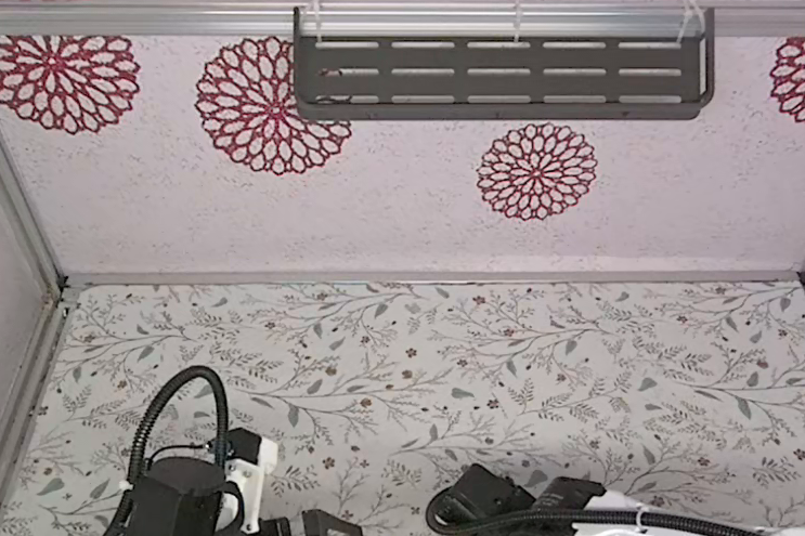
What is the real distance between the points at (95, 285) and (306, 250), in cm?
32.8
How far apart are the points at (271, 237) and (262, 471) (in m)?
0.573
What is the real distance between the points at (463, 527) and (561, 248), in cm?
65.1
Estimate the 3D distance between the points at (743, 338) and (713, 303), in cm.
7.4
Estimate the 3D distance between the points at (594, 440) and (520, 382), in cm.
12.9
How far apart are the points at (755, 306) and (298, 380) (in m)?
0.689
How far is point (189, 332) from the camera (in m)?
1.175
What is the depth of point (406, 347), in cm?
115.7
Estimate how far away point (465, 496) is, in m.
0.703
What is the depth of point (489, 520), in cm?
69.7
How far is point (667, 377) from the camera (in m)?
1.123
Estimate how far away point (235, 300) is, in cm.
121.3
